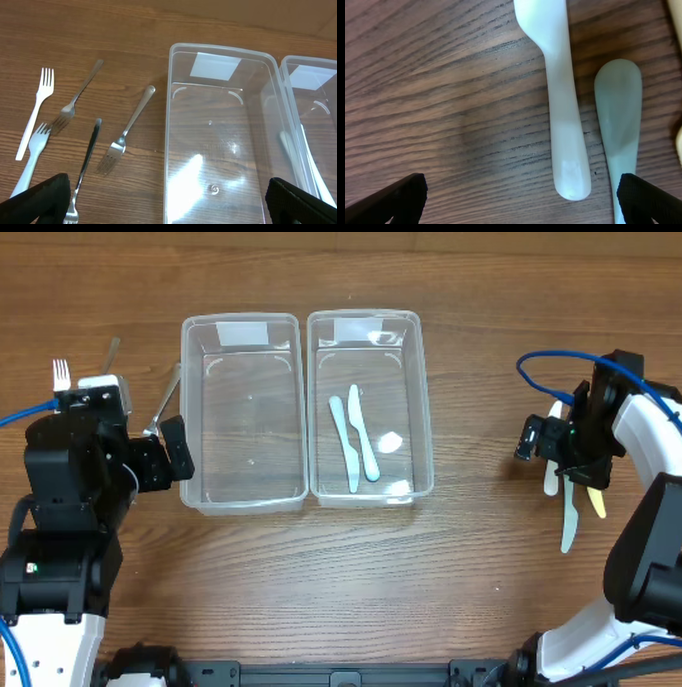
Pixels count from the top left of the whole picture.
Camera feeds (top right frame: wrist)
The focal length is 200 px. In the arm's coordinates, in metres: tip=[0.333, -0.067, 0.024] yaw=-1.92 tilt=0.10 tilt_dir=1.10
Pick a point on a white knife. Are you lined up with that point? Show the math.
White knife: pixel (563, 93)
Where the gripper would land: (524, 146)
Error right in the picture ≈ 0.020 m
Error up in the picture ≈ 0.036 m
Picture right, in the arm's axes = (cos(yaw), sin(yaw)) = (cos(-1.92), sin(-1.92)) = (-0.342, -0.940)
Picture up, in the arm's axes = (-sin(yaw), cos(yaw)) = (0.940, -0.342)
Move = error right × picture right + error up × picture up = 0.020 × (-0.342, -0.940) + 0.036 × (0.940, -0.342) = (0.027, -0.031) m
Target = tip + move = (0.333, -0.067) + (0.027, -0.031) = (0.360, -0.098) m
Length of the move = √(0.027² + (-0.031)²) = 0.041 m
Lined up (within 0.02 m)? 0.041 ≥ 0.02, so no
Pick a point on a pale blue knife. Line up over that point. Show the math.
Pale blue knife: pixel (620, 125)
Where the gripper would land: (524, 146)
Error right in the picture ≈ 0.050 m
Error up in the picture ≈ 0.020 m
Picture right, in the arm's axes = (cos(yaw), sin(yaw)) = (cos(-1.92), sin(-1.92)) = (-0.342, -0.940)
Picture up, in the arm's axes = (-sin(yaw), cos(yaw)) = (0.940, -0.342)
Move = error right × picture right + error up × picture up = 0.050 × (-0.342, -0.940) + 0.020 × (0.940, -0.342) = (0.002, -0.054) m
Target = tip + move = (0.333, -0.067) + (0.002, -0.054) = (0.335, -0.121) m
Length of the move = √(0.002² + (-0.054)²) = 0.054 m
Lined up already (within 0.02 m)? 0.054 ≥ 0.02, so no
